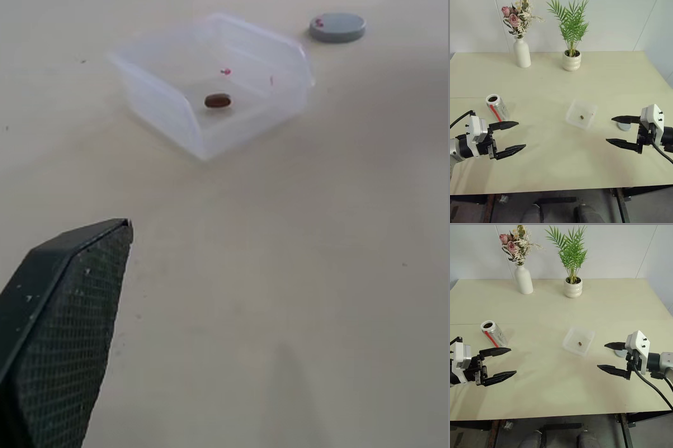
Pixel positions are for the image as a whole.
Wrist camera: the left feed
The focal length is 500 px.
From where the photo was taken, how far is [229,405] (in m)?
0.205

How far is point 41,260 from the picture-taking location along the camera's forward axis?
7.6 cm

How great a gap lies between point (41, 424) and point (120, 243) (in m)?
0.041

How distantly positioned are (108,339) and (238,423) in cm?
12.4

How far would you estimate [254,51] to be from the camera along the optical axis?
1.266 feet

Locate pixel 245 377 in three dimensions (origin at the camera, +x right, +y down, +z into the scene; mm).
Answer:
(9, 66, 215)

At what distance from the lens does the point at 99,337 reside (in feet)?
0.284

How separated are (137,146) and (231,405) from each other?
8.31 inches

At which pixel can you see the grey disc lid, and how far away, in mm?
(338, 28), 452 mm

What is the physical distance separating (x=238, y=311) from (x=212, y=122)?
16.4 cm

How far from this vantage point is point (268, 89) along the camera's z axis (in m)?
0.383

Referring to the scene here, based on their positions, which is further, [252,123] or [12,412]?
[252,123]

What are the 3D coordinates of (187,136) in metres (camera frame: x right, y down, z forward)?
(-0.024, -0.059, 0.332)

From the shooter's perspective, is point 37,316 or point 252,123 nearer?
point 37,316

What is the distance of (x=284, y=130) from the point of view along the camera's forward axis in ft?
1.170

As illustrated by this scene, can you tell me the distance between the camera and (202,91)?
1.299ft

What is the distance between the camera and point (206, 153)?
0.328 meters
